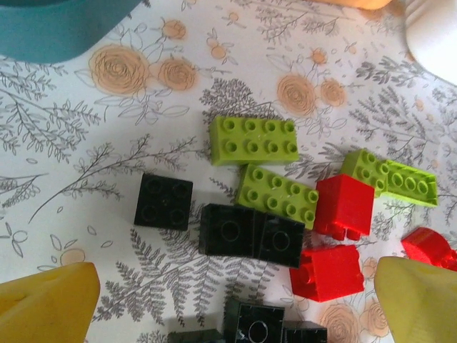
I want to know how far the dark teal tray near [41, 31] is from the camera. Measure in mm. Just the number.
142
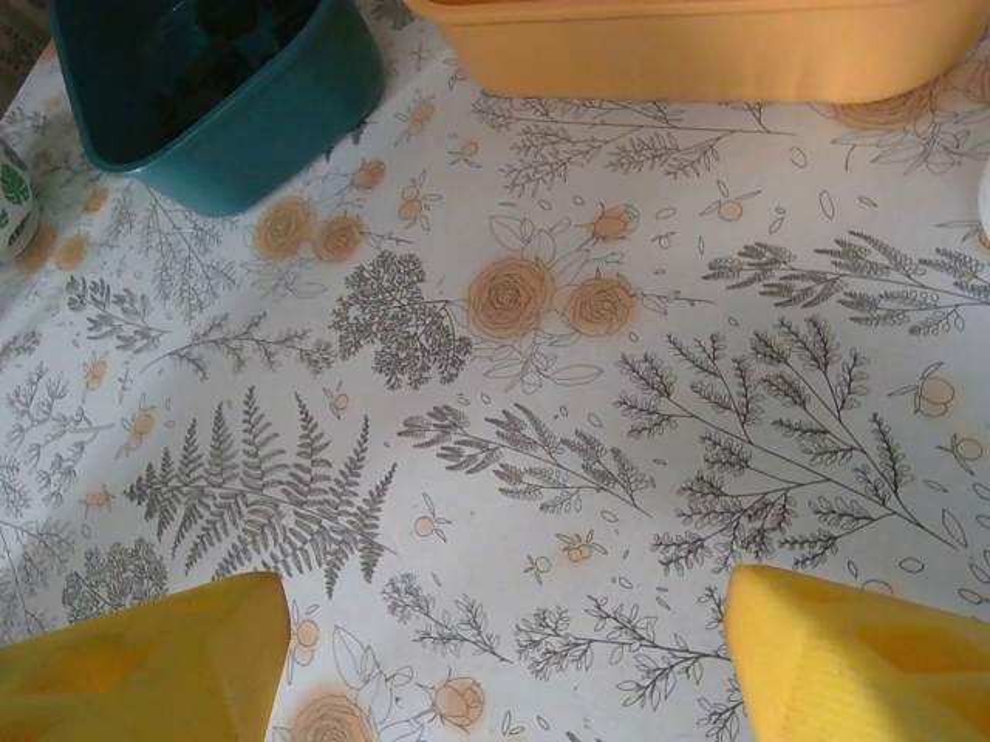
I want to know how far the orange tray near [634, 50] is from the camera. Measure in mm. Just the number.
235
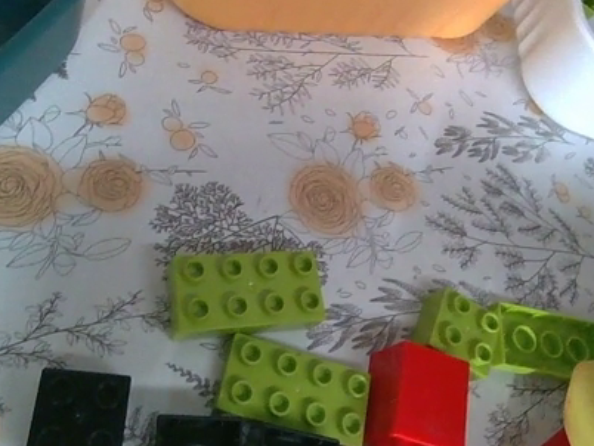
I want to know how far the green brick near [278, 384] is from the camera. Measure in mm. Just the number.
235
